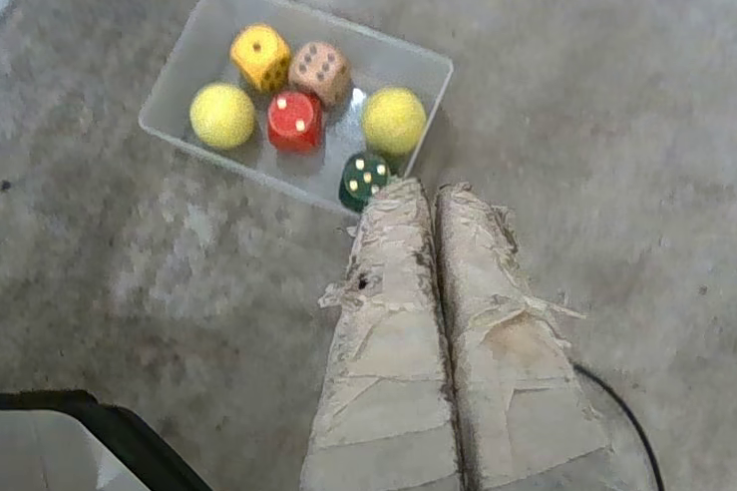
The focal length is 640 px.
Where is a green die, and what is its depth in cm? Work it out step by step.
Position in the image: (363, 177)
Opposite edges: (340, 201), (382, 157)
Span in pixels = sqrt((382 - 340)^2 + (201 - 157)^2) = 61 px
Physical span: about 5.8 cm
Depth = focal length * physical span / span in pixels = 640 * 5.8 / 61 = 60.9 cm
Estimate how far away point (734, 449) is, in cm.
59.9
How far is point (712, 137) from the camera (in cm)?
65.9
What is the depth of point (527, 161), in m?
0.665
